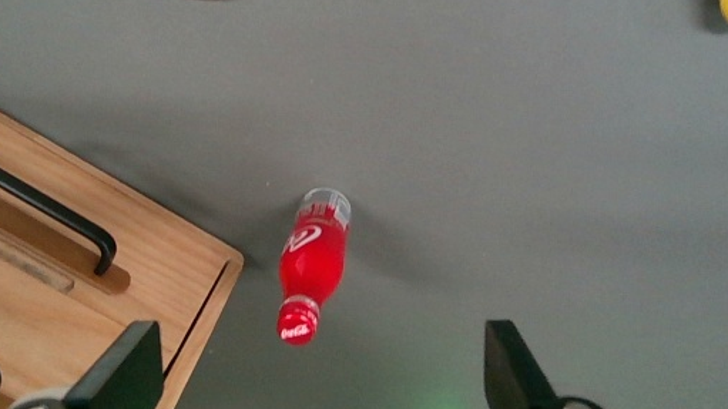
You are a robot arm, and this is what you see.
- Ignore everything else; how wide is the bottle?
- Best guess: 52 mm.
